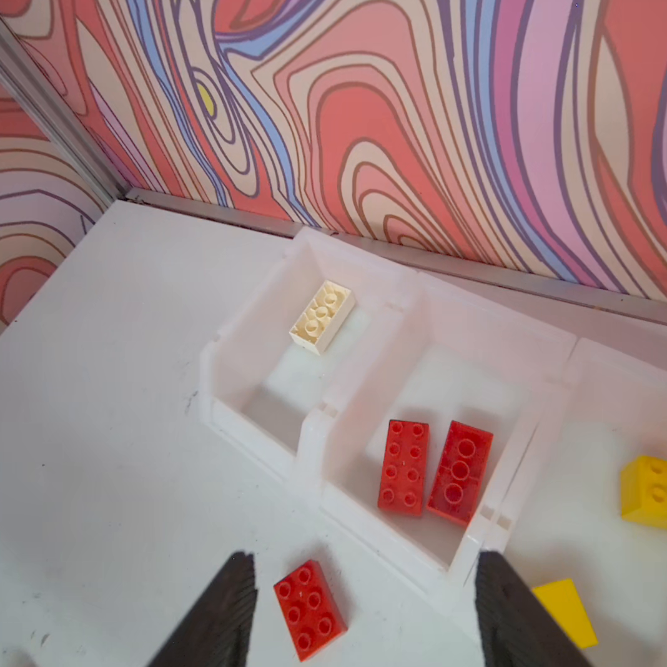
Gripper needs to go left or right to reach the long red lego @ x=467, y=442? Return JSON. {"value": "right"}
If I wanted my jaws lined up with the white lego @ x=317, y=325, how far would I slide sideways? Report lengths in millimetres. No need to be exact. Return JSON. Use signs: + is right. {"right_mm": -46}
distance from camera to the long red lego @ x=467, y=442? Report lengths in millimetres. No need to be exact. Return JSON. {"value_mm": 317}
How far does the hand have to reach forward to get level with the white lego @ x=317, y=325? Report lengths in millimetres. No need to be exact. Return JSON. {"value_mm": 304}
